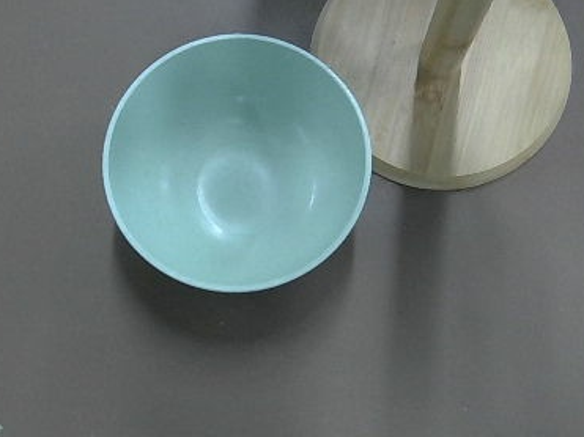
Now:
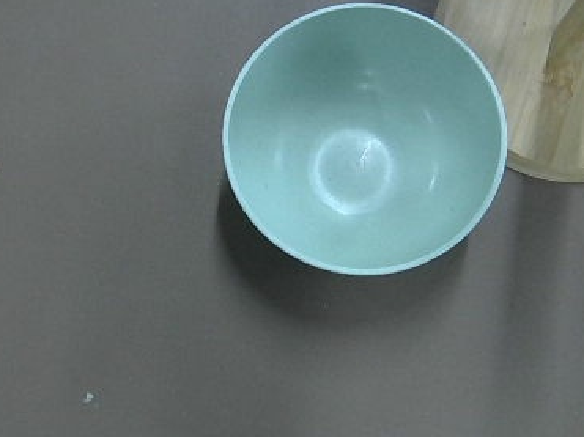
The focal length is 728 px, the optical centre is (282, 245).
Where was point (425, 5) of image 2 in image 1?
[302, 31]
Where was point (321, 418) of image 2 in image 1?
[224, 432]
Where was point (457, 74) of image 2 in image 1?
[324, 96]
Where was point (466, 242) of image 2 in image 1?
[349, 253]
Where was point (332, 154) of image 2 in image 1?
[218, 178]
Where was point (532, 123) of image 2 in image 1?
[406, 136]
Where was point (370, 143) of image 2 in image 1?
[254, 165]
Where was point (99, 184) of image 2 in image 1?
out of view
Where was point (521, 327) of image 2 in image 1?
[409, 330]
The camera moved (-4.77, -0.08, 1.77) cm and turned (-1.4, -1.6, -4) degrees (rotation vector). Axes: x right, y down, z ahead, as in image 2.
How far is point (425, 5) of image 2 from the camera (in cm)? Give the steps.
Match in image 1: (302, 31)
Lens distortion: small
Corrected for the turn = (302, 31) rotated by (1.4, 1.6, 4) degrees = (338, 14)
Shift in x = 338 - 425 = -87 px
Pixels from centre = 338 - 282 = 56 px
Depth = (focal length * move right - pixels from centre * move ahead) / shift = (728 * (-4.77) - 56 * 1.77) / (-87) = (-3472.56 - 99.12) / (-87) = -3571.68 / (-87) = 41.1 cm
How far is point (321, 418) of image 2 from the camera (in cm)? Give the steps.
Match in image 1: (224, 432)
Lens distortion: small
Corrected for the turn = (224, 432) rotated by (1.4, 1.6, 4) degrees = (233, 409)
Shift in x = 233 - 321 = -88 px
Pixels from centre = 233 - 282 = -49 px
Depth = (focal length * move right - pixels from centre * move ahead) / shift = (728 * (-4.77) - (-49) * 1.77) / (-88) = (-3472.56 - (-86.73)) / (-88) = -3385.83 / (-88) = 38.5 cm
